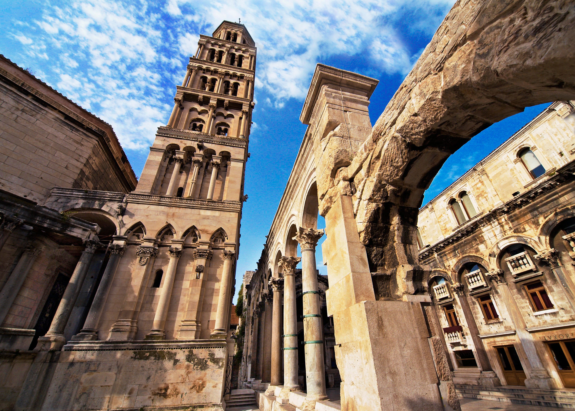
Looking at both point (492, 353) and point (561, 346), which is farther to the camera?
point (492, 353)

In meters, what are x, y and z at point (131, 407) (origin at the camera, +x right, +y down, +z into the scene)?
(-4.92, 6.38, 8.24)

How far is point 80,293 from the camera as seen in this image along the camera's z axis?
33.6 ft

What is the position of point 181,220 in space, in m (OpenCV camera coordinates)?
(-4.92, 0.69, 12.14)

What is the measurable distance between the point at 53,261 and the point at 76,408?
5594 millimetres

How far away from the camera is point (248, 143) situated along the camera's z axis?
693 inches

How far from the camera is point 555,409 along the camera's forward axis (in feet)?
30.0

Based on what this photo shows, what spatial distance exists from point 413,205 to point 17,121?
54.0 feet

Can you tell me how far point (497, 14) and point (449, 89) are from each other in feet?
2.09

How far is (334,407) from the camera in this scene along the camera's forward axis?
15.3ft

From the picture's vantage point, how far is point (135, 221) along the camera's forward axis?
1161 cm

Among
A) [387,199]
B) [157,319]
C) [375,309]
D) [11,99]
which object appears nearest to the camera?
[375,309]

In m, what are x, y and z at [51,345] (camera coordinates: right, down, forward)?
(-7.73, 4.60, 8.55)

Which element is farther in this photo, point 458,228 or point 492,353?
point 458,228

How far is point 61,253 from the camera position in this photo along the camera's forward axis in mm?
10836

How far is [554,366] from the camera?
11.1 m

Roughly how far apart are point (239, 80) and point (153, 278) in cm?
1603

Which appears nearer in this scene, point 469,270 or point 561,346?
point 561,346

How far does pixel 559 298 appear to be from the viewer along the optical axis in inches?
436

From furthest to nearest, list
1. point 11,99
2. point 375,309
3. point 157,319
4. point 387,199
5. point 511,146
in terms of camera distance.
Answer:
point 511,146 → point 11,99 → point 157,319 → point 387,199 → point 375,309

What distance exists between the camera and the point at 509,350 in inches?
518

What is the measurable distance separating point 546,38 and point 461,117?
1198 millimetres

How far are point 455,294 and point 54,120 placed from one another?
2409 centimetres
